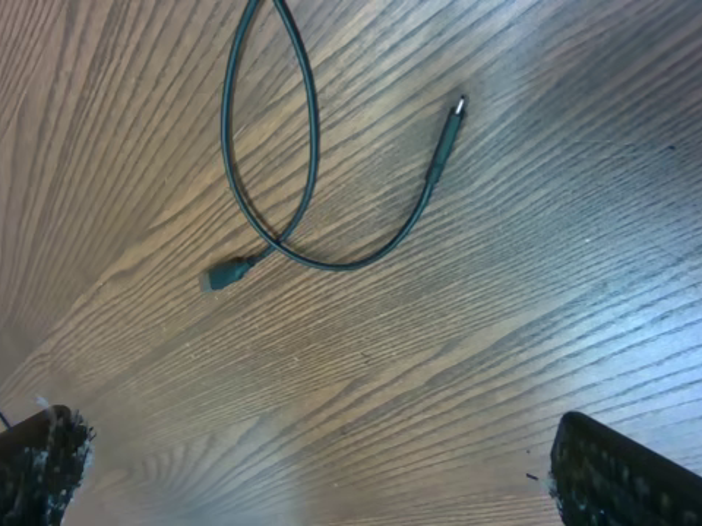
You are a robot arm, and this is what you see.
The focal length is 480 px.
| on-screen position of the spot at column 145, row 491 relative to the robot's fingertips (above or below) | below |
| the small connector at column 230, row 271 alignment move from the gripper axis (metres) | 0.064 left, 0.065 down |
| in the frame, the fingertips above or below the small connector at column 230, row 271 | below |
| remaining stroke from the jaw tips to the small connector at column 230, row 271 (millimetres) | 210 |
